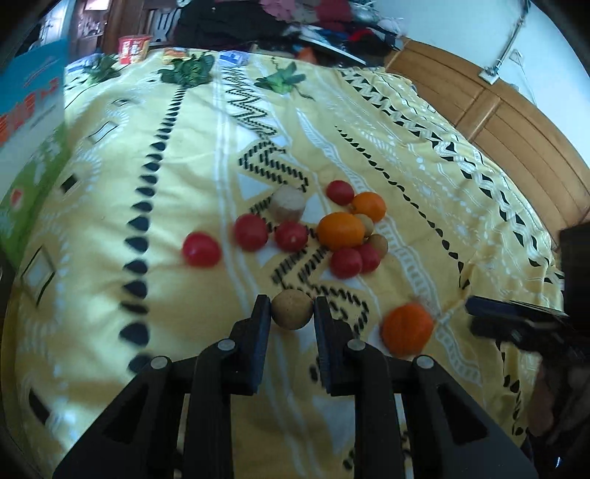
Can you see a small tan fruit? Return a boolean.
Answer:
True
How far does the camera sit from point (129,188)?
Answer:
The depth at point (129,188) is 5.9 inches.
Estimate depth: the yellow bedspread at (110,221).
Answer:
The depth at the yellow bedspread at (110,221) is 4.9 inches.
